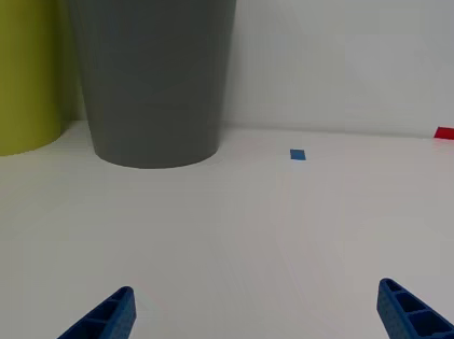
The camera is 7.4 inches above the table.
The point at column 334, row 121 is 0.7 inches above the table.
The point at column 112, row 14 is 6.5 inches above the table.
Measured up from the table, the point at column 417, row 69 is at 4.2 inches.
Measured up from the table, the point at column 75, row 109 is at 0.6 inches.
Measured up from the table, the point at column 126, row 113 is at 2.5 inches.
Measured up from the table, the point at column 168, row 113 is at 2.6 inches.
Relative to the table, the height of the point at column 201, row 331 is 0.0 inches.
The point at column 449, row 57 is 5.0 inches above the table.
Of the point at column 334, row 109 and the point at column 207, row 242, the point at column 334, row 109 is higher.
